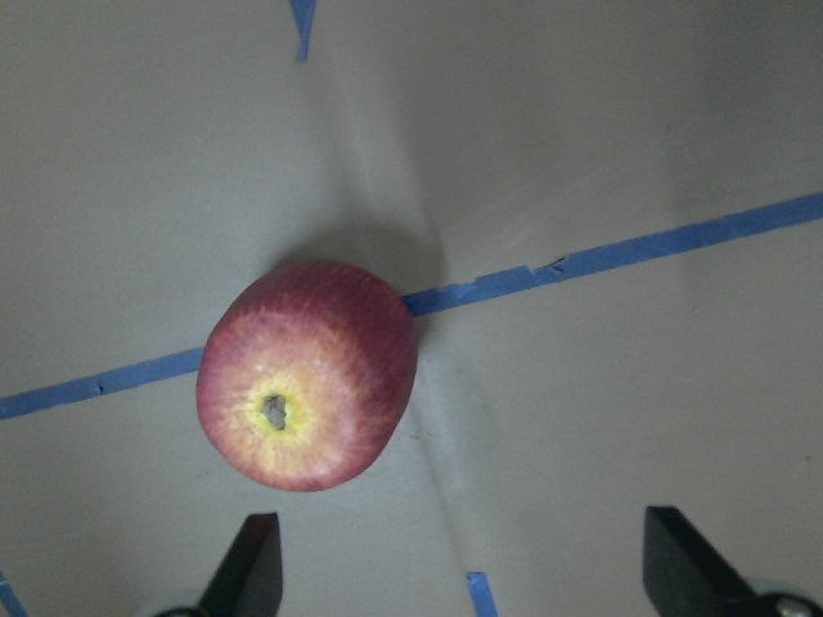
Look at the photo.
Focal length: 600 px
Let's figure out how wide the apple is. 7.0 cm
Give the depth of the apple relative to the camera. 19.4 cm
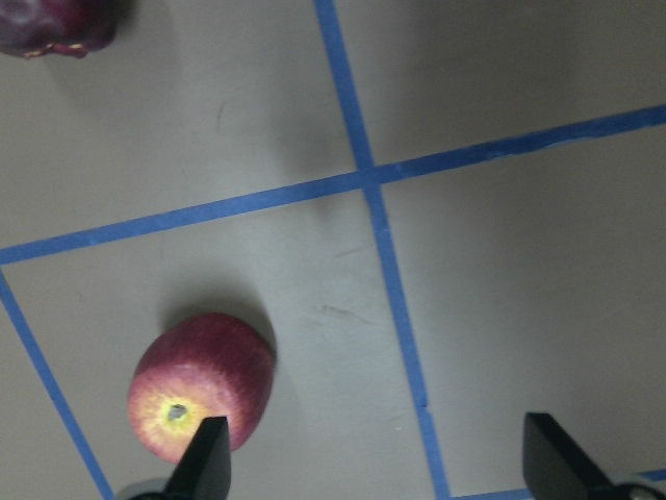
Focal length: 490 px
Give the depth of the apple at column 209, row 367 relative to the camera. 26.2 cm
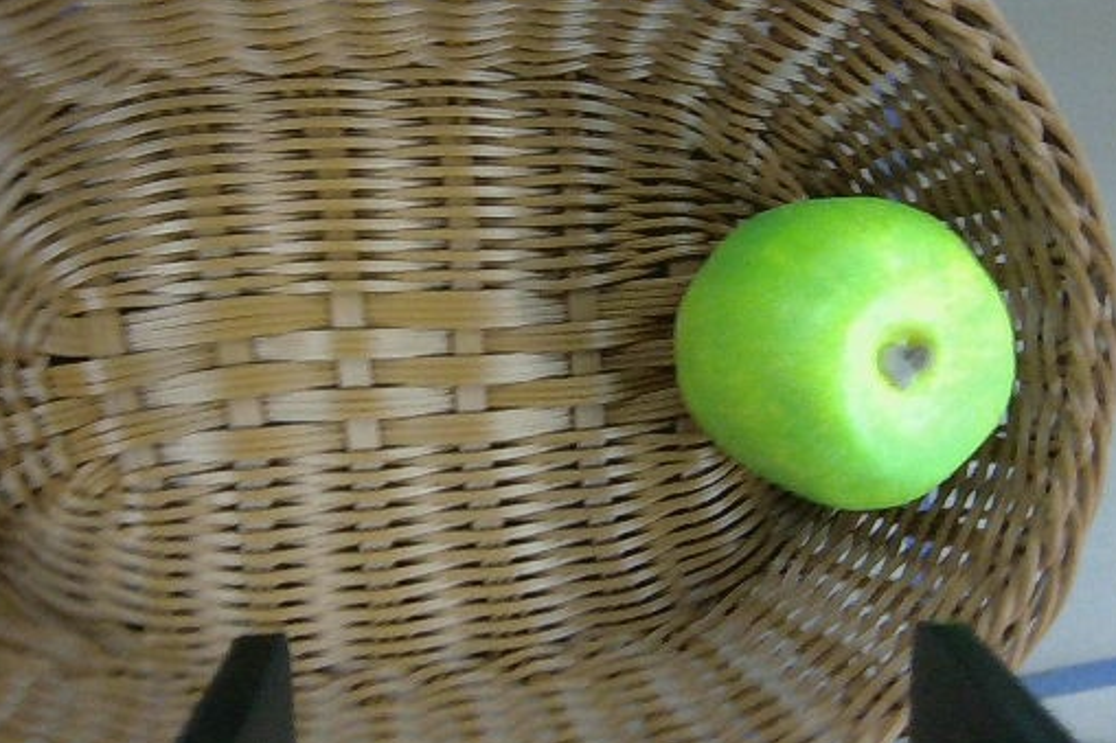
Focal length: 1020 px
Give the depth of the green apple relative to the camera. 24.0 cm
